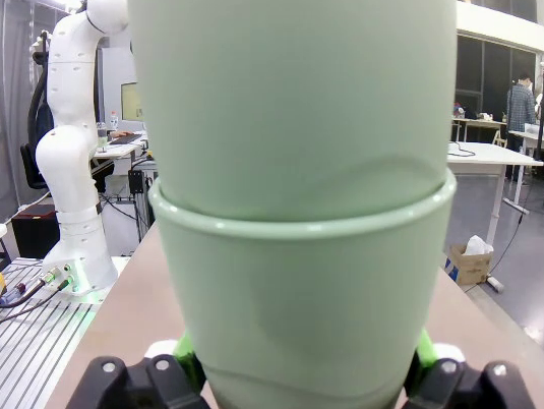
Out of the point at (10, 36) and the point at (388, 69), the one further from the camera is the point at (10, 36).
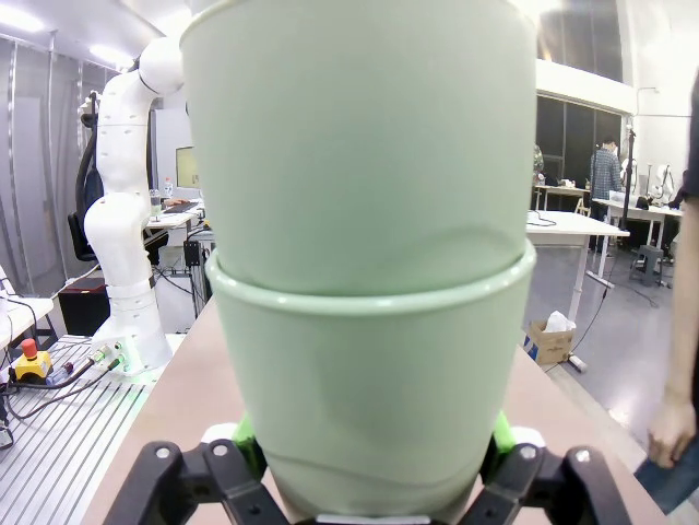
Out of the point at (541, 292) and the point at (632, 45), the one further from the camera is the point at (632, 45).
